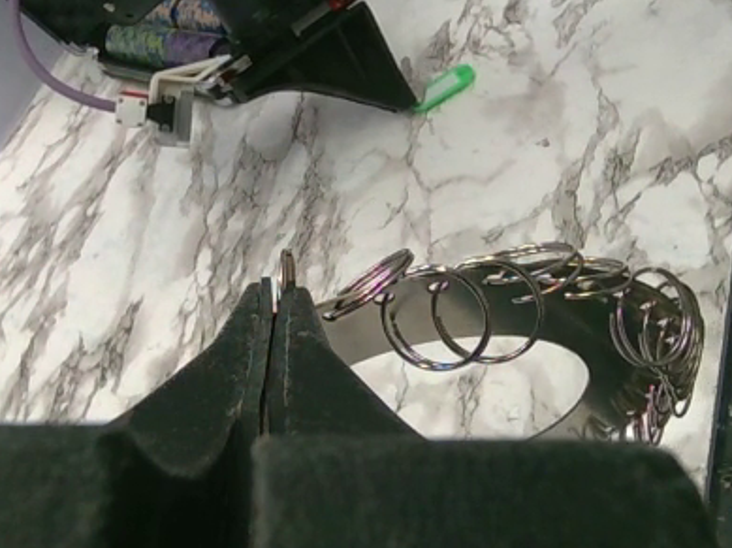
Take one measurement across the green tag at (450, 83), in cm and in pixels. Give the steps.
Real size: about 4.5 cm
Opposite edges: (417, 104), (473, 69)
Apparent size = sqrt((473 - 417)^2 + (104 - 69)^2) = 66 px
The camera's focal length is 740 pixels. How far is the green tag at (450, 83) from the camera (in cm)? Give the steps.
Distance = focal length * real size / apparent size = 740 * 4.5 / 66 = 50.5 cm
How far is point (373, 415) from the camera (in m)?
0.084
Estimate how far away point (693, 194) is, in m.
0.378
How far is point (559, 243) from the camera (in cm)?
39.8
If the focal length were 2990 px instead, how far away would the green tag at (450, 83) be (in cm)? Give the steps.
Distance = focal length * real size / apparent size = 2990 * 4.5 / 66 = 203.9 cm
